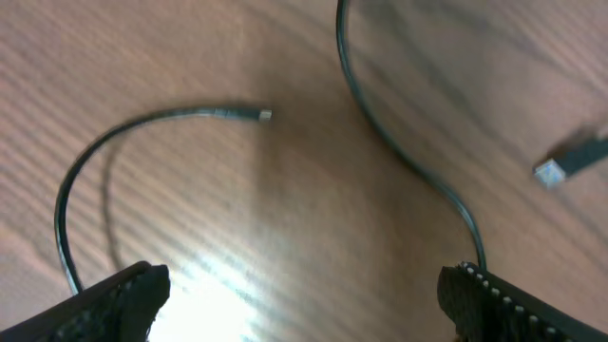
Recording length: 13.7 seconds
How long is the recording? The recording is 13.7 seconds long.
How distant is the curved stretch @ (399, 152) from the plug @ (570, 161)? ~0.110 m.
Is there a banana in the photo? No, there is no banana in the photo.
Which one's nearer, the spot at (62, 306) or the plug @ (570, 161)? The spot at (62, 306).
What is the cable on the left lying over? The cable on the left is over a brown wood-grained surface.
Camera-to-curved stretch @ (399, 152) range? ~0.193 m.
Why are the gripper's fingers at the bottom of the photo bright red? The gripper's fingers are not bright red; they are black.
